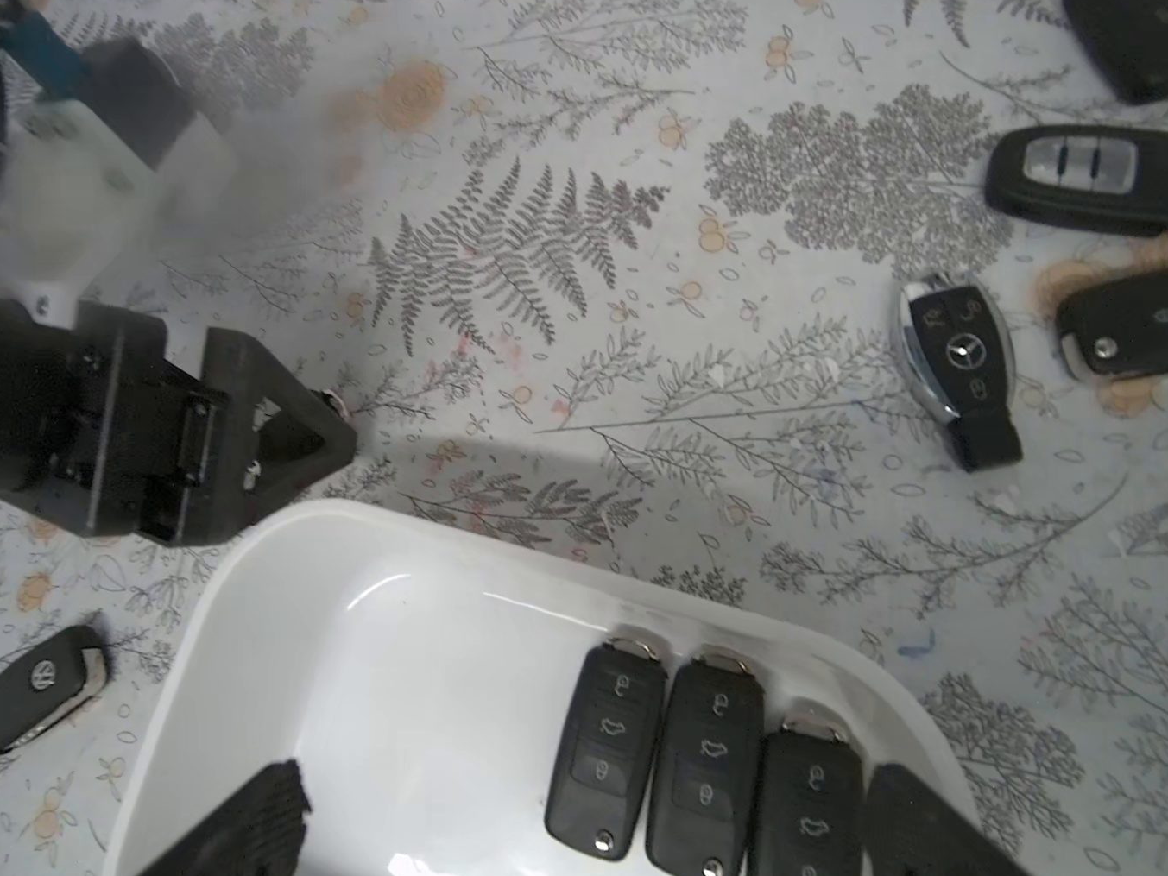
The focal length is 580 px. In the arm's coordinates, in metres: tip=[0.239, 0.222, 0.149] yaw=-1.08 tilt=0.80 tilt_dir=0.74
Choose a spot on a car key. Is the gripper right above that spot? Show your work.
Car key: at (714, 715)
Where the gripper would land: (665, 726)
Gap right in the picture ≈ 0.017 m
Gap up in the picture ≈ 0.004 m
Picture right, in the arm's axes = (cos(yaw), sin(yaw)) = (cos(-1.08), sin(-1.08)) = (0.471, -0.882)
Picture up, in the arm's axes = (-sin(yaw), cos(yaw)) = (0.882, 0.471)
Move = gap right * picture right + gap up * picture up = 0.017 * (0.471, -0.882) + 0.004 * (0.882, 0.471) = (0.012, -0.013) m
Goal = tip + move = (0.239, 0.222) + (0.012, -0.013) = (0.251, 0.209) m
Distance to move = sqrt(0.012^2 + (-0.013)^2) = 0.018 m
Lined up (within 0.02 m)? 0.018 < 0.02, so yes
